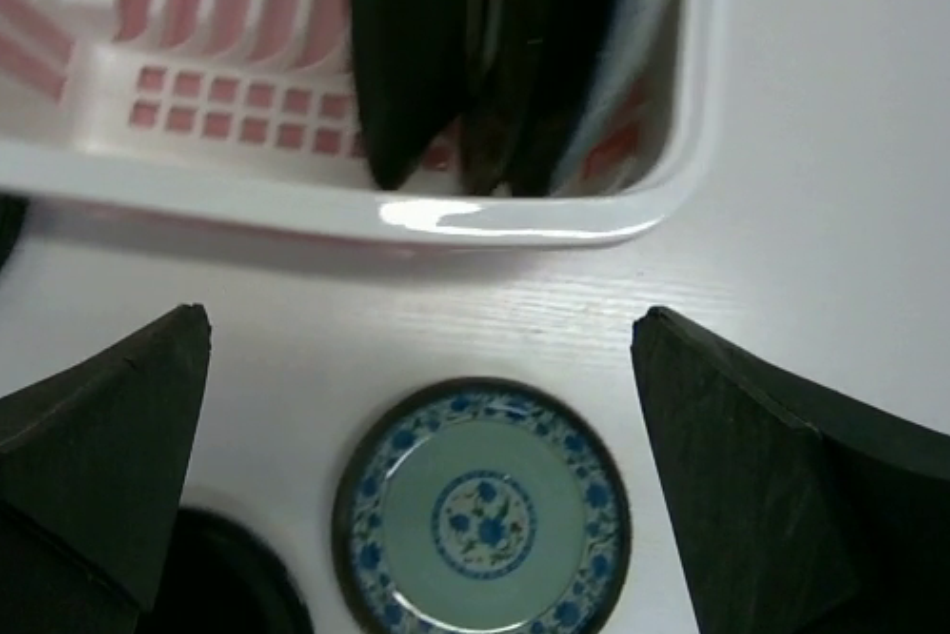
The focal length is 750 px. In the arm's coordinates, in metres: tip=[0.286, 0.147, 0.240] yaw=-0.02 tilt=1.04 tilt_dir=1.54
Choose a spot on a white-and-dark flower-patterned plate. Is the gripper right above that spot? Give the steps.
White-and-dark flower-patterned plate: at (482, 532)
Spot straight below the gripper: (415, 342)
Error right in the picture ≈ 0.034 m
Error up in the picture ≈ -0.096 m
Picture right, in the arm's axes = (cos(yaw), sin(yaw)) = (cos(-0.02), sin(-0.02)) = (1.000, -0.020)
Picture up, in the arm's axes = (-sin(yaw), cos(yaw)) = (0.020, 1.000)
Move = error right × picture right + error up × picture up = 0.034 × (1.000, -0.020) + (-0.096) × (0.020, 1.000) = (0.032, -0.097) m
Target = tip + move = (0.286, 0.147) + (0.032, -0.097) = (0.318, 0.050) m
Distance to move = √(0.032² + (-0.097)²) = 0.102 m
Lined up (within 0.02 m)? 0.102 ≥ 0.02, so no
